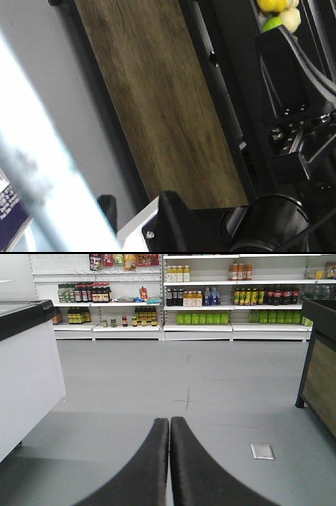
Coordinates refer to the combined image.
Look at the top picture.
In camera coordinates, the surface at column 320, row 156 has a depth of 0.27 m.
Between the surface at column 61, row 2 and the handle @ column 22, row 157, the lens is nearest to the handle @ column 22, row 157.
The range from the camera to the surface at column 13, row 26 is 1.19 m.
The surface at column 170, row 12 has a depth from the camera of 1.10 m.
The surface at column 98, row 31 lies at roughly 1.26 m from the camera.
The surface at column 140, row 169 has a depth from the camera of 1.32 m.
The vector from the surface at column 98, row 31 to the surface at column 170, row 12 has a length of 0.30 m.
